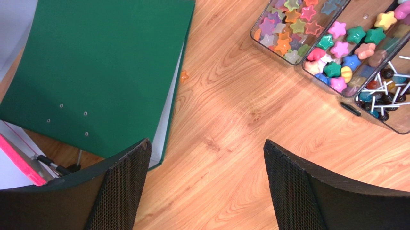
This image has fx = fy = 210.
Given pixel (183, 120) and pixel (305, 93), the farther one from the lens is pixel (183, 120).
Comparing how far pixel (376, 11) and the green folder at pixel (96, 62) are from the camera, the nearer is pixel (376, 11).
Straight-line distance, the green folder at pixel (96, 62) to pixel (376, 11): 44 cm.
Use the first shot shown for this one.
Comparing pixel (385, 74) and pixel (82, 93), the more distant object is pixel (82, 93).
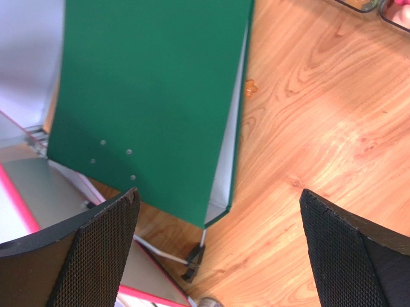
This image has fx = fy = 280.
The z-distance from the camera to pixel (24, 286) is 6 cm.
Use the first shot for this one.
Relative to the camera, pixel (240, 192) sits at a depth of 38 cm.
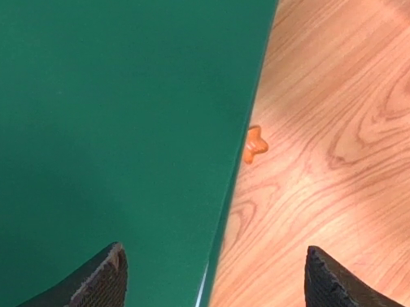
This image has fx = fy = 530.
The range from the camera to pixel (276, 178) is 30 cm.
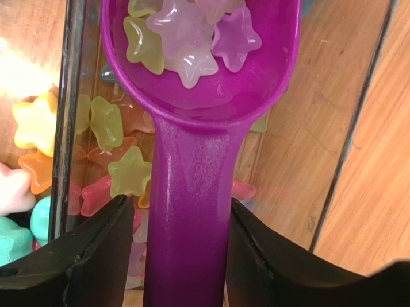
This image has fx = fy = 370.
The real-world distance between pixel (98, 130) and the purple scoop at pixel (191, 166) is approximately 6 cm.
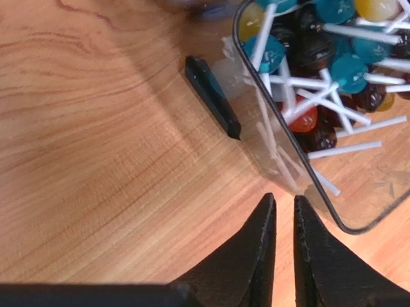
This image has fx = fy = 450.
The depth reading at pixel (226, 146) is 18 cm.
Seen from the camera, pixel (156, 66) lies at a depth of 17 cm.
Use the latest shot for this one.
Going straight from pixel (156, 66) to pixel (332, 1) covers 7 cm.
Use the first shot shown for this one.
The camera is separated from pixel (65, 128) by 35 cm.
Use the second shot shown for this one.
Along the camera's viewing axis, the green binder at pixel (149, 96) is 36 cm out.
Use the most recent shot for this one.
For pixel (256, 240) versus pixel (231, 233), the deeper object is pixel (231, 233).
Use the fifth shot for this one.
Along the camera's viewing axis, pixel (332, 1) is 15 cm out.
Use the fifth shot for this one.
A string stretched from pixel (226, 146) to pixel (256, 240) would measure 8 cm.
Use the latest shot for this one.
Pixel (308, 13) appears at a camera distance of 15 cm.
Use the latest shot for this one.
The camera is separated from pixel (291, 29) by 16 cm.
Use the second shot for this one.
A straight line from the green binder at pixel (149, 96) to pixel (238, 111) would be 12 cm long.
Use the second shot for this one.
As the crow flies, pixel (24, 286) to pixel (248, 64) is 31 cm.
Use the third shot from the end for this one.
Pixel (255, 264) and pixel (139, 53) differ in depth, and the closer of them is pixel (139, 53).
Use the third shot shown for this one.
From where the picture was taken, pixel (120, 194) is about 27 cm away.
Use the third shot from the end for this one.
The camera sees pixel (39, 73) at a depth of 28 cm.
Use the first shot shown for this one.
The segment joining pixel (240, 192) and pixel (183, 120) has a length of 17 cm.
